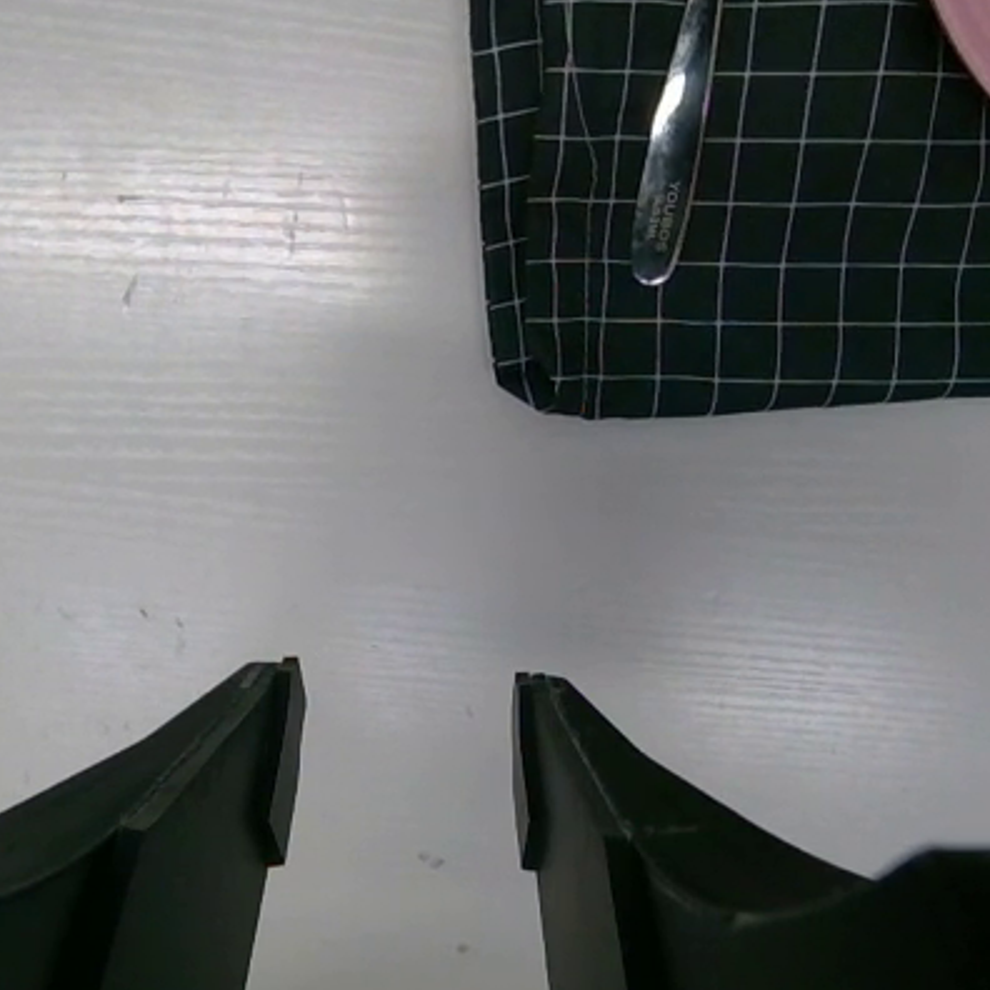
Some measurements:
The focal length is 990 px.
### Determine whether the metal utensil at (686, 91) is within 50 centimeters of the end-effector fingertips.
Yes

